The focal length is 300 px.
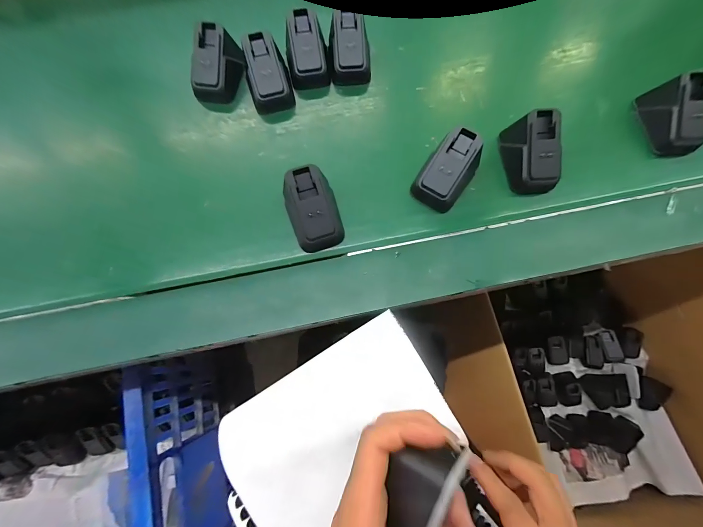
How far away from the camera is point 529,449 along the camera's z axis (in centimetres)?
51.1

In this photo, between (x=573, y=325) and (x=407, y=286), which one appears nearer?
(x=407, y=286)

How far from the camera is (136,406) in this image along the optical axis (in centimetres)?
31.1

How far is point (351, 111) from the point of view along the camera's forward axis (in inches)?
12.38

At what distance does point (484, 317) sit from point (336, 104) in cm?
46.2

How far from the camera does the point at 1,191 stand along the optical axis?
0.845 m

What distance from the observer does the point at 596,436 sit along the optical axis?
0.643m

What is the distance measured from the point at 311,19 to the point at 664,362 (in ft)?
2.915

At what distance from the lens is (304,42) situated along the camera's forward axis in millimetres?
304

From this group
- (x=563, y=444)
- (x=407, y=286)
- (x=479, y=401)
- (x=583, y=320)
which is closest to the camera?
(x=407, y=286)

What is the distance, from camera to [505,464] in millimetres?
263

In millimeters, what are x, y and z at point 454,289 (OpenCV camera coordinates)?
(88, 22, 258)

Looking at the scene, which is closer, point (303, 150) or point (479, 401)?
point (303, 150)

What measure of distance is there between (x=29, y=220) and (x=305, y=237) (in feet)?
3.932

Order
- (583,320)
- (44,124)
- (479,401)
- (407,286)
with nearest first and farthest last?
(407,286) → (479,401) → (583,320) → (44,124)

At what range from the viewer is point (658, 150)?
0.968ft

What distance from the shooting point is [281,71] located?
0.298 meters

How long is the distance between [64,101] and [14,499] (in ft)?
3.503

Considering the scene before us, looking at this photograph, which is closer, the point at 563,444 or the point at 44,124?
the point at 563,444

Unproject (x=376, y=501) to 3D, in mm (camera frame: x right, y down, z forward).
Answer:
(14, 131, 165)

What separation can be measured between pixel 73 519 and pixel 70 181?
107.4cm

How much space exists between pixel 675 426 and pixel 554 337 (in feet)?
0.962

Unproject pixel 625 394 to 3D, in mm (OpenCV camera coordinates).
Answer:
(569, 271, 625)
